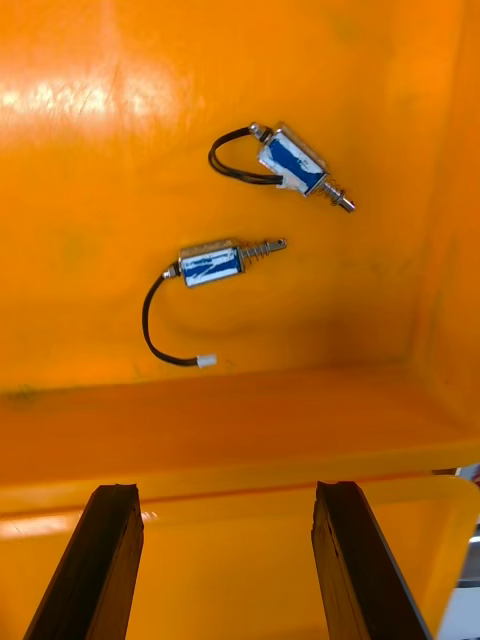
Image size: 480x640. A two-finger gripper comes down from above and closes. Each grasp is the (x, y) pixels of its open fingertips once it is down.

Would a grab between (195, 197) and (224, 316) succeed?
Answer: Yes

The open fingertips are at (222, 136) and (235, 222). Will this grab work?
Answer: No

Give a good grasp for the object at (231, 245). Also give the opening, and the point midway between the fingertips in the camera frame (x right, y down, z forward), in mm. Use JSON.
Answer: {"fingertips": [[199, 221], [221, 294]], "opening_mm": 39, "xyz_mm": [-10, -25, 196]}

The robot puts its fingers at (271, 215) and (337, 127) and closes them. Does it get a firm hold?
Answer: Yes

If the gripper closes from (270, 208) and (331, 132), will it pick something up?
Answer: Yes

